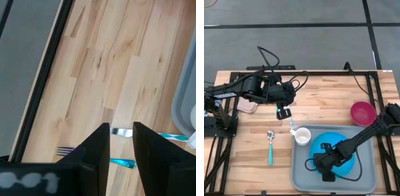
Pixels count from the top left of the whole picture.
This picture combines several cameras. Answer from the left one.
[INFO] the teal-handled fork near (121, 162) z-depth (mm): 416
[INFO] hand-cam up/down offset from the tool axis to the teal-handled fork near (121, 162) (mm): 226 down
